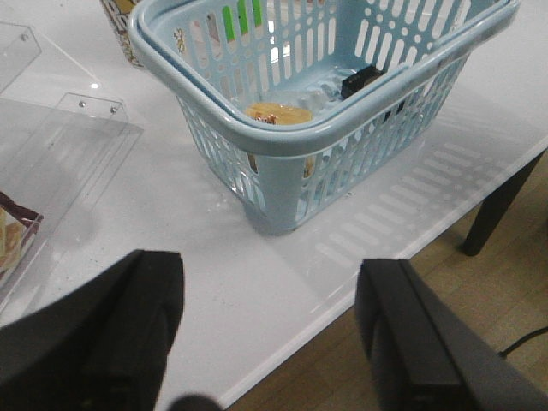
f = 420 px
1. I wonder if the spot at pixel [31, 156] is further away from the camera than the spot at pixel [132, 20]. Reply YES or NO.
YES
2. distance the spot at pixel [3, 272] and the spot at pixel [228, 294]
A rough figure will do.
approx. 8 inches
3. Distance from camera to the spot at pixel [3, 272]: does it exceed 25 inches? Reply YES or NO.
NO
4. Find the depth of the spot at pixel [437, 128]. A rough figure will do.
approx. 20 inches
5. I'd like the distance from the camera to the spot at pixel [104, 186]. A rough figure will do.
approx. 19 inches
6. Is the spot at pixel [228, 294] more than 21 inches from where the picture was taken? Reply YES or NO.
NO
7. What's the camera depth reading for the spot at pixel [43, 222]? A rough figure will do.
approx. 18 inches
